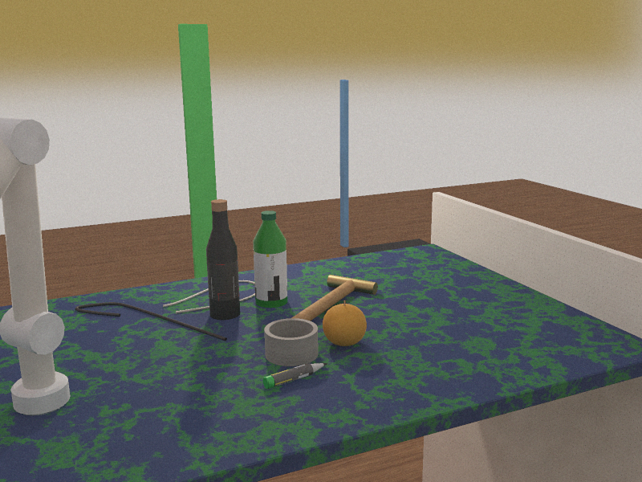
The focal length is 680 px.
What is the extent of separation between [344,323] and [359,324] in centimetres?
2.8

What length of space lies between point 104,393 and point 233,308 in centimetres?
33.9

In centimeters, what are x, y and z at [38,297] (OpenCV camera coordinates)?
(-40.2, 8.0, 96.1)

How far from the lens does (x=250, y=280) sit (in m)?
1.544

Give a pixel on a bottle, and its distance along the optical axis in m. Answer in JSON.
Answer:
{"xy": [222, 266], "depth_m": 1.293}

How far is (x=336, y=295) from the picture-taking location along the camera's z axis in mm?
1389

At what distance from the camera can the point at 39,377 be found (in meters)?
0.985

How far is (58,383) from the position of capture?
1005 mm

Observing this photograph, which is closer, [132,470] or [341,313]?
[132,470]

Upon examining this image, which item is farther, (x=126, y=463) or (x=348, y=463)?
(x=348, y=463)

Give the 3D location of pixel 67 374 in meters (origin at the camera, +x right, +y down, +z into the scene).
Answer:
(-0.414, 0.219, 1.108)

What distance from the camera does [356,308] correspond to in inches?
46.92

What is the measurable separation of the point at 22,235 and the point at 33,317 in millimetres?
119

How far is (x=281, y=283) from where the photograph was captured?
4.517ft

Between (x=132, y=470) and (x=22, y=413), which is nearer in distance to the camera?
(x=132, y=470)

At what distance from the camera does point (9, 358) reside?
1.168 m

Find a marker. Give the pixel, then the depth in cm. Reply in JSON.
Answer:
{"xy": [291, 374], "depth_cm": 106.8}

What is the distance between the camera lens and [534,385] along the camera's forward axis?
3.469ft

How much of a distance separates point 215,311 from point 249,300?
115 mm
